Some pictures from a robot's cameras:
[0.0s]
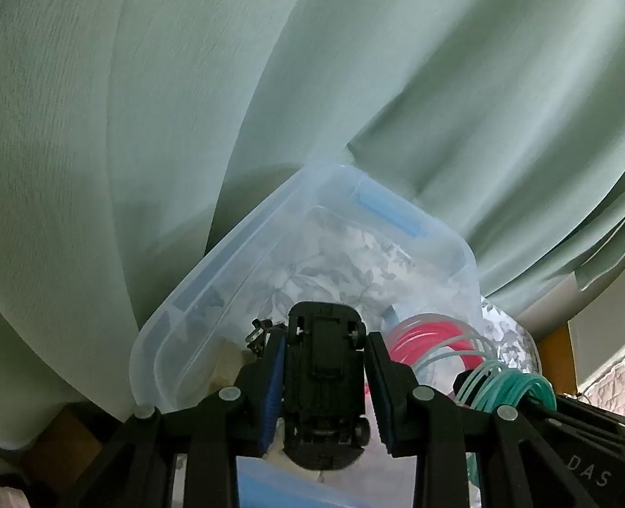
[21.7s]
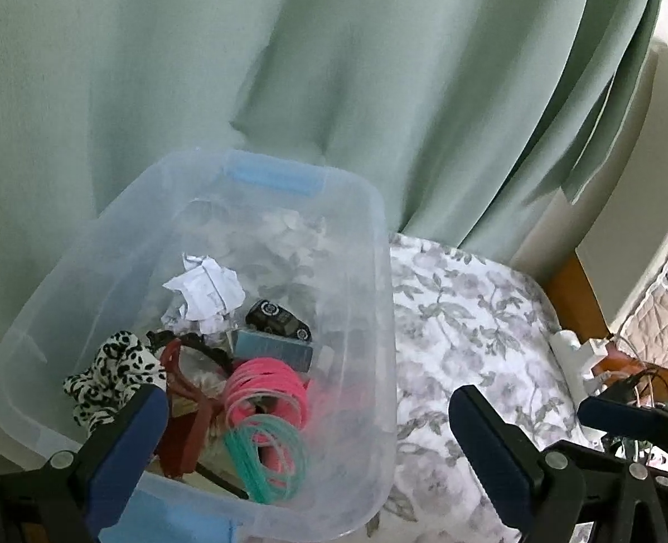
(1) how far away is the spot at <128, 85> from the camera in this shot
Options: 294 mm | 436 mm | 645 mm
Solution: 294 mm
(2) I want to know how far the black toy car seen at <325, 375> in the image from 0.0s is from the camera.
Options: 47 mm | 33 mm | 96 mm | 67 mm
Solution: 96 mm
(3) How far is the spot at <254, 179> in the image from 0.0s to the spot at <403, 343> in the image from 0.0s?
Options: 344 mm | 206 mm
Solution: 344 mm
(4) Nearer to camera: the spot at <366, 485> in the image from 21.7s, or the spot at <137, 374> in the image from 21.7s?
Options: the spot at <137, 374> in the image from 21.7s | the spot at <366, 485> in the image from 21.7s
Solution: the spot at <366, 485> in the image from 21.7s
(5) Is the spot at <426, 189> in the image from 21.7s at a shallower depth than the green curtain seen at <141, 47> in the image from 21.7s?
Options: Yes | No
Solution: No
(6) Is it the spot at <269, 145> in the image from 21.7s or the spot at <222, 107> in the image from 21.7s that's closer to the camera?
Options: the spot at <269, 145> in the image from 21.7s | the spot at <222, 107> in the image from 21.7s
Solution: the spot at <222, 107> in the image from 21.7s
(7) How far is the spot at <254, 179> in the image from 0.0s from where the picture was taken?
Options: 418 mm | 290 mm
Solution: 418 mm
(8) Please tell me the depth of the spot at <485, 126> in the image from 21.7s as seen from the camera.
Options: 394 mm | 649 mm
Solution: 394 mm
